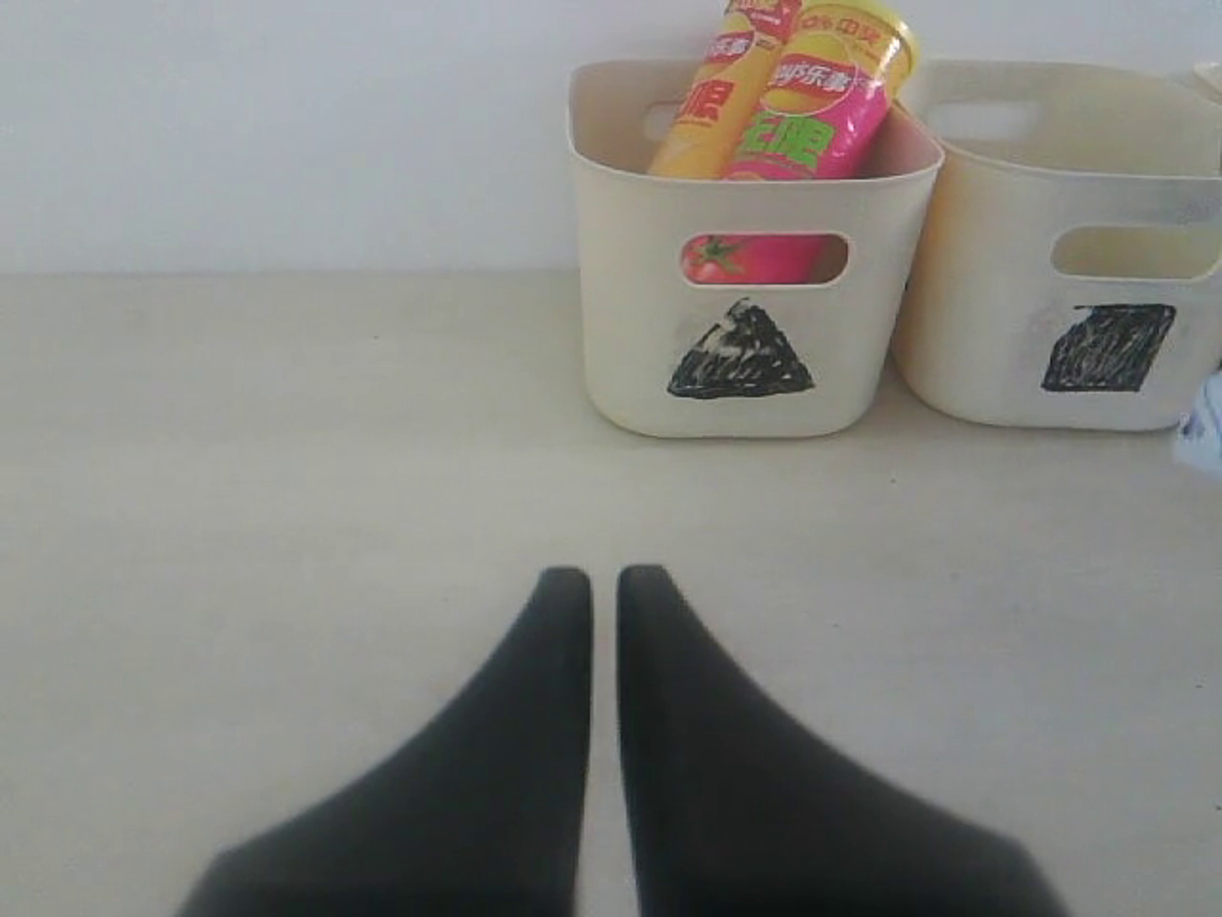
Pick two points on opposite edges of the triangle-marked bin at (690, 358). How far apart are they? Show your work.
True size ≈ 15.6 cm
Opposite edges: (581, 248), (913, 248)
Apparent size = 913 - 581 = 332 px
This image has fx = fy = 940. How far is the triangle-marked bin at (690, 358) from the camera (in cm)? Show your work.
Depth = focal length · true size / apparent size = 940 · 15.6 / 332 = 44.2 cm
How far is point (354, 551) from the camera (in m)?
0.419
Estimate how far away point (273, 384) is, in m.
0.541
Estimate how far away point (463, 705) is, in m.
0.080
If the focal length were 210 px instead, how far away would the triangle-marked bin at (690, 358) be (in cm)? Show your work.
Depth = focal length · true size / apparent size = 210 · 15.6 / 332 = 9.9 cm
